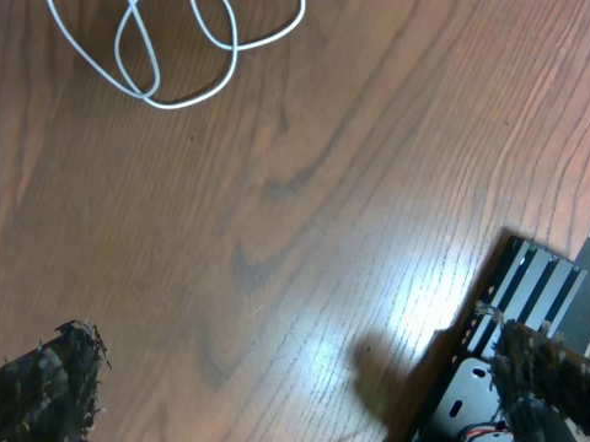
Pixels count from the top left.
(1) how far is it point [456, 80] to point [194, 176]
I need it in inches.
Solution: 9.0
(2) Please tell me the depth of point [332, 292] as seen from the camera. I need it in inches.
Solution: 13.6
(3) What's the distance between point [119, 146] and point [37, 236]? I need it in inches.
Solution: 4.2
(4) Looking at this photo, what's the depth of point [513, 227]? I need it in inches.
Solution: 13.5
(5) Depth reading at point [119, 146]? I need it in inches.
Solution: 12.9
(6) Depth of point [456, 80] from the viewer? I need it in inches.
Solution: 12.9
